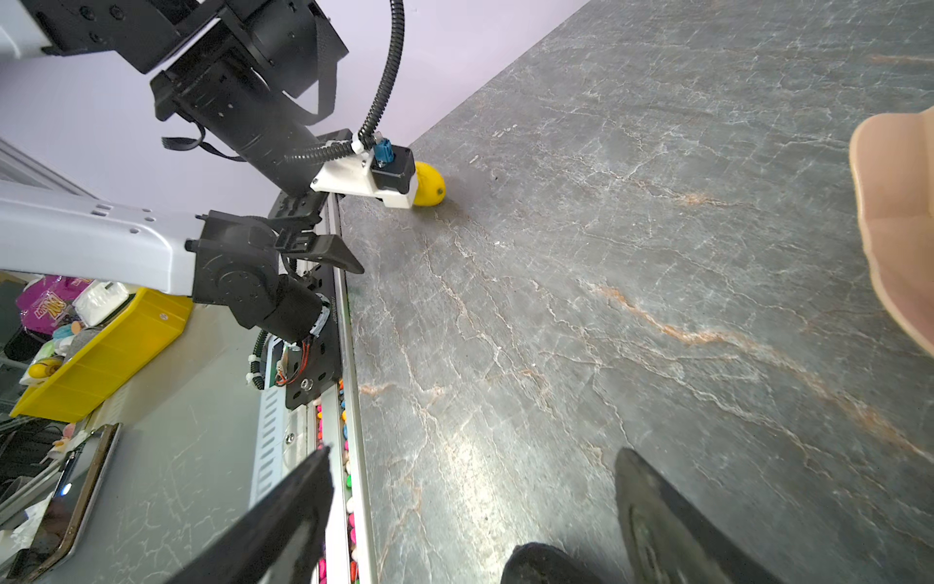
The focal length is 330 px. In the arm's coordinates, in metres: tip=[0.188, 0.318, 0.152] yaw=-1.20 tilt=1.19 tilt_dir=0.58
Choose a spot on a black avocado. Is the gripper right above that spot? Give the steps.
Black avocado: at (541, 563)
Spot straight below the gripper: (579, 512)
Gap right in the picture ~ -0.015 m
Gap up in the picture ~ -0.022 m
Picture right, in the arm's axes = (cos(yaw), sin(yaw)) = (cos(-1.20), sin(-1.20)) = (0.362, -0.932)
Picture up, in the arm's axes = (-sin(yaw), cos(yaw)) = (0.932, 0.362)
Move = gap right * picture right + gap up * picture up = -0.015 * (0.362, -0.932) + (-0.022) * (0.932, 0.362) = (-0.026, 0.006) m
Target = tip + move = (0.188, 0.318) + (-0.026, 0.006) = (0.162, 0.324) m
Distance to move = sqrt((-0.026)**2 + 0.006**2) = 0.027 m
Lined up (within 0.02 m)? 0.027 >= 0.02, so no
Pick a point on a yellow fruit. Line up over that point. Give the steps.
Yellow fruit: at (429, 184)
Spot straight below the gripper: (579, 512)
Gap right in the picture ~ -0.108 m
Gap up in the picture ~ 0.319 m
Picture right, in the arm's axes = (cos(yaw), sin(yaw)) = (cos(-1.20), sin(-1.20)) = (0.362, -0.932)
Picture up, in the arm's axes = (-sin(yaw), cos(yaw)) = (0.932, 0.362)
Move = gap right * picture right + gap up * picture up = -0.108 * (0.362, -0.932) + 0.319 * (0.932, 0.362) = (0.258, 0.216) m
Target = tip + move = (0.188, 0.318) + (0.258, 0.216) = (0.446, 0.534) m
Distance to move = sqrt(0.258**2 + 0.216**2) = 0.336 m
Lined up already (within 0.02 m)? 0.336 >= 0.02, so no
